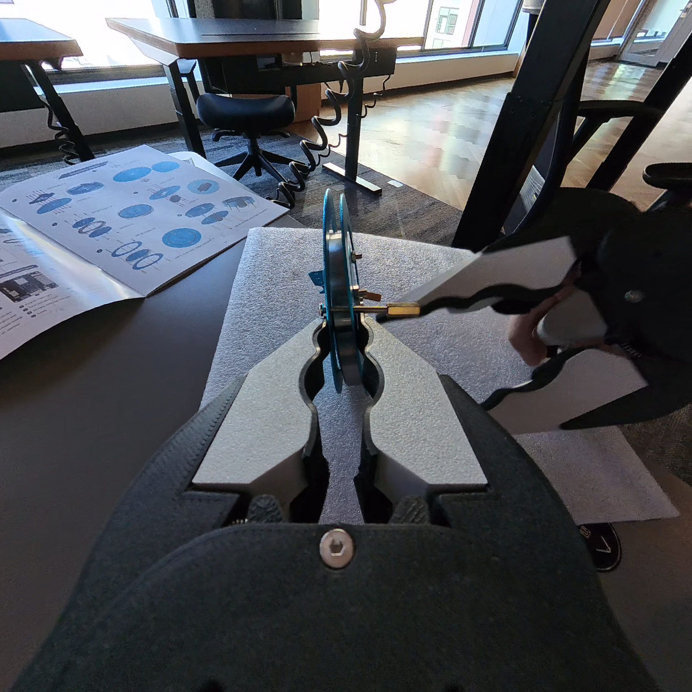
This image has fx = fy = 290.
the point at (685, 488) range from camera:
17.6 cm
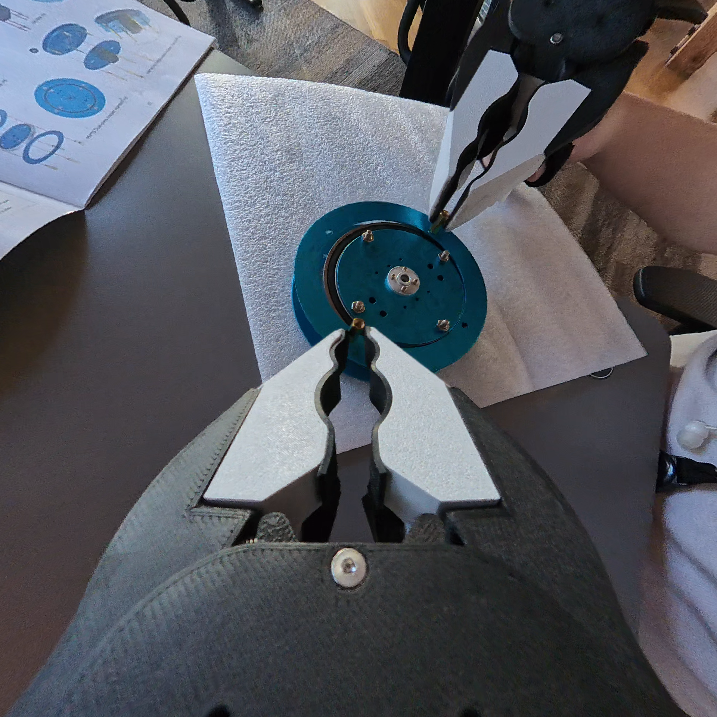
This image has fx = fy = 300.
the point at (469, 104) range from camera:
18.1 cm
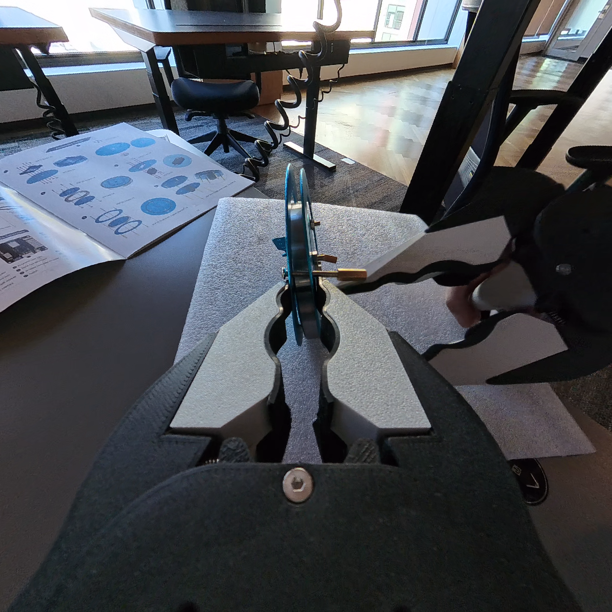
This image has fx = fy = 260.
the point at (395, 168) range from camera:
208.5 cm
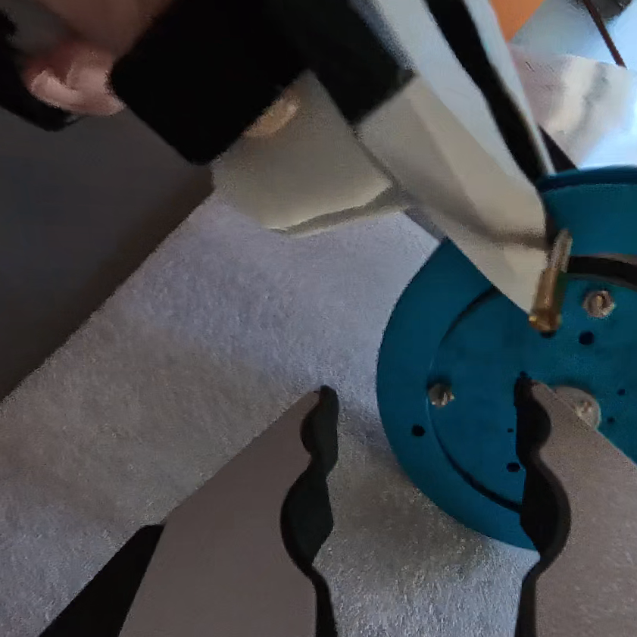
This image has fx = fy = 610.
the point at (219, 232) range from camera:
21.8 cm
